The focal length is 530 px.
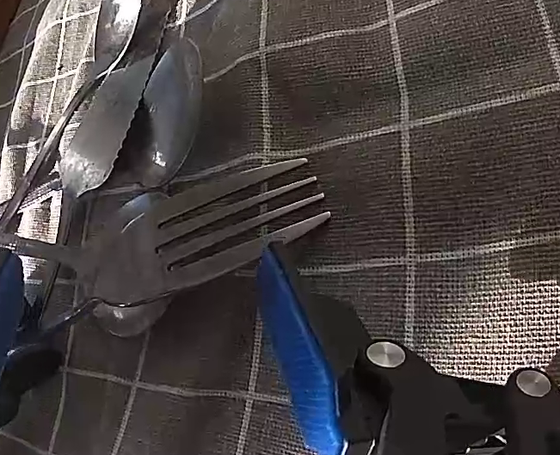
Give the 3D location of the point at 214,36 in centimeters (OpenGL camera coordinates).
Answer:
(-2.1, 6.6, -17.3)

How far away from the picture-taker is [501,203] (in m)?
0.113

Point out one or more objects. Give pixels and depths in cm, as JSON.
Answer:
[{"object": "fork tines", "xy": [225, 217], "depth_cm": 14.4}]

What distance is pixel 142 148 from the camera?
178mm

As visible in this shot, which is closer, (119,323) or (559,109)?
(559,109)

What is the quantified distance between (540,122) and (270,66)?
83 mm

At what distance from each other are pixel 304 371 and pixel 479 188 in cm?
5.7

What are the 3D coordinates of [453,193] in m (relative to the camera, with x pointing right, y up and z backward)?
(0.041, 0.006, -0.119)

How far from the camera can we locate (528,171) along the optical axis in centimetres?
11.0

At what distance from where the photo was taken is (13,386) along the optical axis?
0.526 ft

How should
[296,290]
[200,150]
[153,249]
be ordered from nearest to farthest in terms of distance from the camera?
[296,290] → [153,249] → [200,150]

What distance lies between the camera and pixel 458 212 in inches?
4.65

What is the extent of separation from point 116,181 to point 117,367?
0.067 m

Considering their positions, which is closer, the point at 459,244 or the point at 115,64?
the point at 459,244

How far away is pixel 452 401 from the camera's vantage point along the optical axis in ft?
0.276

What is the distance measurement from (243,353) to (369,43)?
0.295 ft

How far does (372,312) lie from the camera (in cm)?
12.2

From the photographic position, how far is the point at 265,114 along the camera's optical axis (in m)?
0.153
